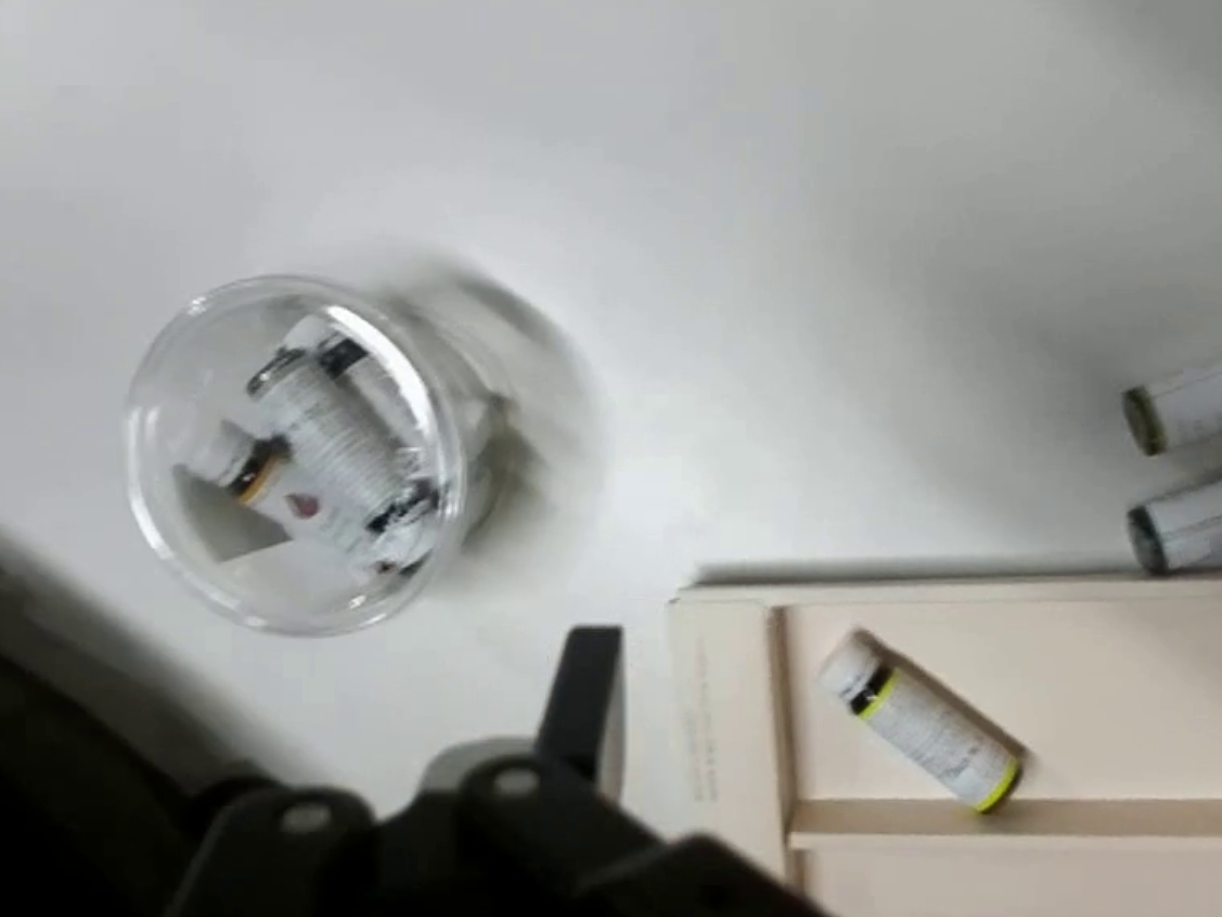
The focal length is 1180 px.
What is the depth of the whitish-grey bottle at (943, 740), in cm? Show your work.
Actual span ≈ 7.9 cm
Opposite edges: (833, 652), (1009, 792)
Apparent span = sqrt((1009 - 833)^2 + (792 - 652)^2) = 225 px
Depth = focal length * actual span / apparent span = 1180 * 7.9 / 225 = 41.4 cm
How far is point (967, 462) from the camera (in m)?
0.422
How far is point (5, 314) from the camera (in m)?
0.466
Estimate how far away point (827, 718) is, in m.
0.443
